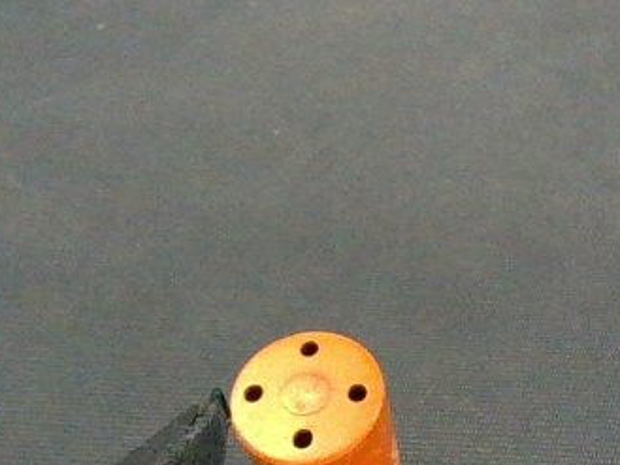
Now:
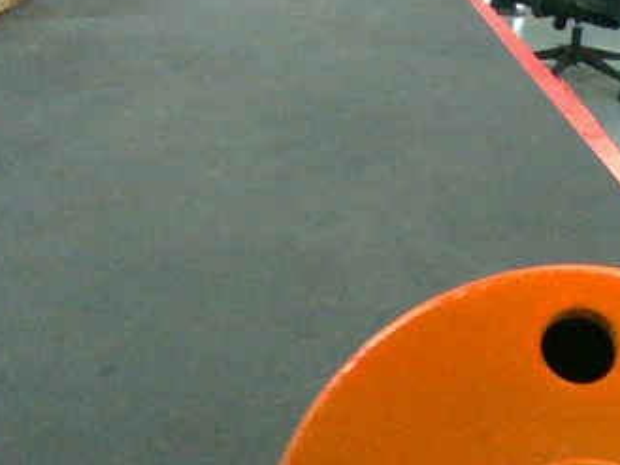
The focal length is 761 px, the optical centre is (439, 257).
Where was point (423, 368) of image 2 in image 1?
moved
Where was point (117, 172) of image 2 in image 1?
[335, 55]
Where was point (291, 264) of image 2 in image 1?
[608, 282]
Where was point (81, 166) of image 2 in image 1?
[286, 39]
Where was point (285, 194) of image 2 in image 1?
[579, 123]
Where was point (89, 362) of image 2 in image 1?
hidden
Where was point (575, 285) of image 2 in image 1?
moved
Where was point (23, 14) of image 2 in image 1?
out of view
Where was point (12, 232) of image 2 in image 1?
[200, 162]
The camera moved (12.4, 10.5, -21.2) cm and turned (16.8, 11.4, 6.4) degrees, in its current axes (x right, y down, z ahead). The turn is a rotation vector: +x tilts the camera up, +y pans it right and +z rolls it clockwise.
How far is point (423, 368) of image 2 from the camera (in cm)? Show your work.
In image 1: it moved, so can't triangulate
Depth ≈ 7.5 cm
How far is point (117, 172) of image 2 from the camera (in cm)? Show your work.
In image 1: (335, 55)
Lens distortion: small
Without the rotation = (335, 55) rotated by (-16.8, -11.4, -6.4) degrees = (169, 300)
Shift in y = 300 − 172 = 128 px
Pixels from centre = 300 − 257 = 43 px
Depth = (focal length × move down − pixels from centre × move ahead) ÷ shift = (761 × 10.5 − 43 × (-21.2)) ÷ 128 = (7990.5 − (-911.6)) ÷ 128 = 8902.1 ÷ 128 = 69.5 cm
